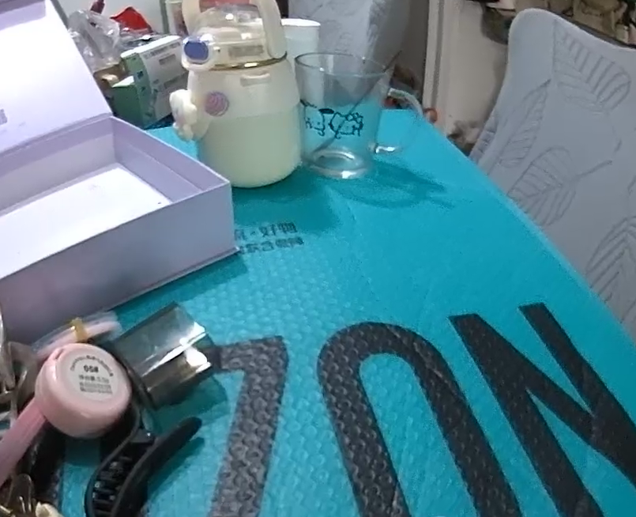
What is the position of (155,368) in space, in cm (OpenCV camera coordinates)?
(-8.0, 5.4, 22.6)

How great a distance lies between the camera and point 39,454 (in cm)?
20.9

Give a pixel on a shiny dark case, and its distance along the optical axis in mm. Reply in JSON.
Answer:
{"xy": [165, 360], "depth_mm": 230}

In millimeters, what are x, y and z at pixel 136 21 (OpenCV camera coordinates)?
(-319, -487, 837)

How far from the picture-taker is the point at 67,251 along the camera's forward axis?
265mm

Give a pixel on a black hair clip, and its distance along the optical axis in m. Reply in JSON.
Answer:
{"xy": [133, 494], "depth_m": 0.189}

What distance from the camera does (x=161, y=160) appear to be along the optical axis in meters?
0.403

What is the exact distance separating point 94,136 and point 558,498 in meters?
0.493

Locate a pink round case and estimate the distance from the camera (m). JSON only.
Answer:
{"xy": [84, 391], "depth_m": 0.208}

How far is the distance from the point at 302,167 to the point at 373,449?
12.37 inches

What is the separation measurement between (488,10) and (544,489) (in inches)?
85.14

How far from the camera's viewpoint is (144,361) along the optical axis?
0.228 m

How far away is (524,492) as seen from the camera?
8.39 inches

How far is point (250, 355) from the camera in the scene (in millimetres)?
278

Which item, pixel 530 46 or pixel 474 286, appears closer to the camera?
pixel 474 286

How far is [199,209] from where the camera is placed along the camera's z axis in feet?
1.056

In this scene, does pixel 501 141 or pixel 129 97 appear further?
pixel 501 141

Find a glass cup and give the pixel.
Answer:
(339,115)

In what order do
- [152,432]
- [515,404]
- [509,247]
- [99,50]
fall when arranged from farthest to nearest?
[99,50], [509,247], [515,404], [152,432]

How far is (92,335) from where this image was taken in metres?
0.236

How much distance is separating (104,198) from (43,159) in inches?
3.34

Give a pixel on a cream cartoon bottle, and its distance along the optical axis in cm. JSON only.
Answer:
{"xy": [244, 107], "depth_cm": 38.3}
